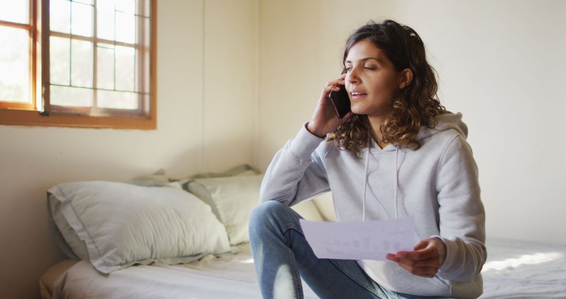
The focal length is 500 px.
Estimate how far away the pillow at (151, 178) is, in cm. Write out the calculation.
Edge pixels: (126, 182), (181, 186)
Physical span ≈ 27.6 cm
Apparent span = sqrt((181 - 126)^2 + (186 - 182)^2) = 55 px
Depth = focal length * physical span / apparent span = 500 * 27.6 / 55 = 250.9 cm
